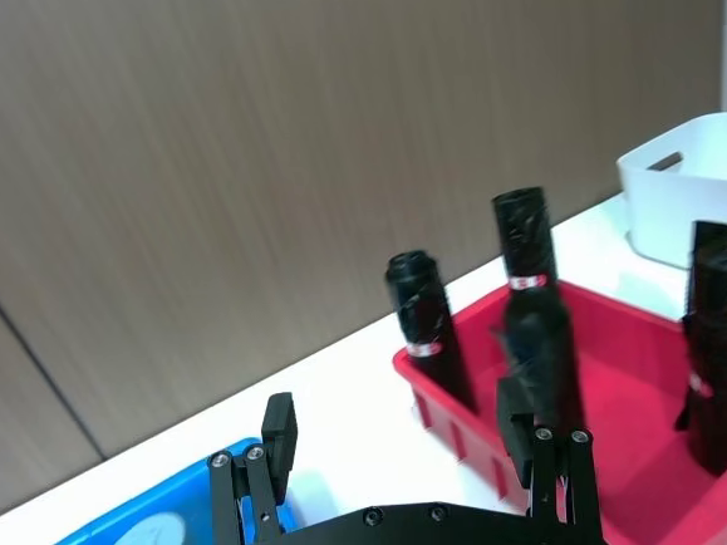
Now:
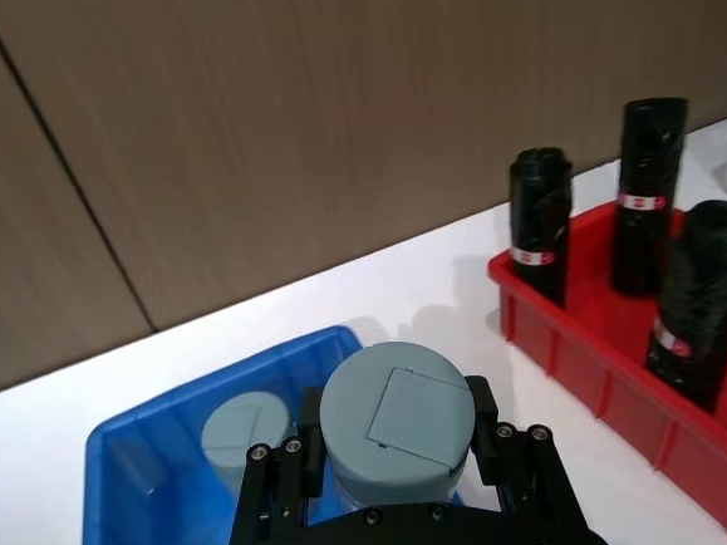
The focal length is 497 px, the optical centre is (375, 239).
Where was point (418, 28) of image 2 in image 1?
[319, 151]
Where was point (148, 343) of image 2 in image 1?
[92, 473]
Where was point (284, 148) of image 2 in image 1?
[210, 272]
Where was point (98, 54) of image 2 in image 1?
[29, 216]
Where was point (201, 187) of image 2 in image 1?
[135, 317]
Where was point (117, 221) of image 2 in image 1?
[58, 359]
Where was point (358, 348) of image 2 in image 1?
hidden
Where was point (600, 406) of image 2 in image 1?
[499, 486]
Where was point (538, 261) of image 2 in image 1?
[426, 352]
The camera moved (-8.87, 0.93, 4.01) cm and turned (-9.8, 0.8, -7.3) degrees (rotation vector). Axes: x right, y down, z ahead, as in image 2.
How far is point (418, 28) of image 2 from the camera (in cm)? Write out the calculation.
In image 1: (319, 151)
Lens distortion: small
With the camera's turn undone = (319, 151) rotated by (9.8, -0.8, 7.3) degrees = (327, 52)
Disparity in x = 327 - 418 = -91 px
Pixels from centre = 327 - 375 = -48 px
Depth = (focal length × move right - pixels from centre × move ahead) / disparity = (497 × (-8.87) - (-48) × 4.01) / (-91) = (-4408.39 - (-192.48)) / (-91) = -4215.91 / (-91) = 46.3 cm
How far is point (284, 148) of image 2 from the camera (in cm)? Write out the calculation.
In image 1: (210, 272)
Lens distortion: small
With the camera's turn undone = (210, 272) rotated by (9.8, -0.8, 7.3) degrees = (204, 165)
Disparity in x = 204 - 284 = -80 px
Pixels from centre = 204 - 375 = -171 px
Depth = (focal length × move right - pixels from centre × move ahead) / disparity = (497 × (-8.87) - (-171) × 4.01) / (-80) = (-4408.39 - (-685.71)) / (-80) = -3722.68 / (-80) = 46.5 cm
